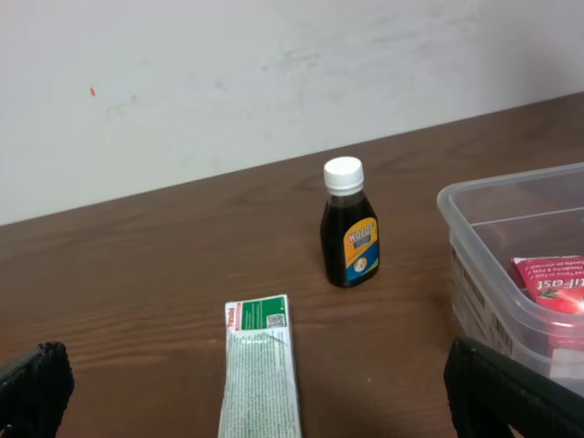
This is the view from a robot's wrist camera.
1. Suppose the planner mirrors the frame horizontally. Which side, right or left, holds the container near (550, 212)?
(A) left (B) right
A
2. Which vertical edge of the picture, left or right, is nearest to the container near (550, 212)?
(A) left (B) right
B
